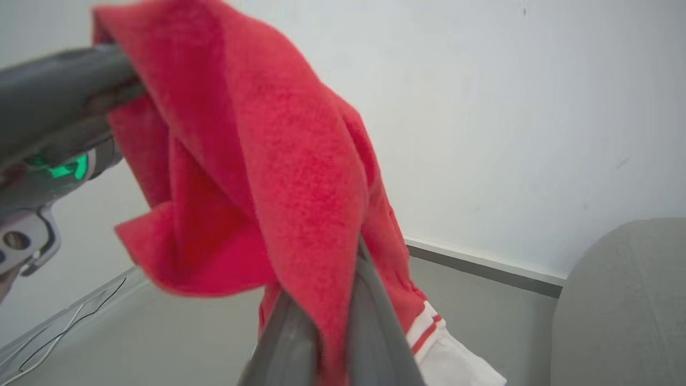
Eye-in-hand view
> which one is more distant the spot at pixel (579, 251) or the spot at pixel (589, 136)
spot at pixel (579, 251)
> Can you tell me which is farther away, the spot at pixel (482, 148) or the spot at pixel (514, 74)?
spot at pixel (482, 148)
> Which is nearest the camera out of the spot at pixel (163, 328) and the spot at pixel (527, 37)?
spot at pixel (527, 37)
> What's the z-distance of the spot at pixel (558, 95) from the camera, in mm? Just the number.
436
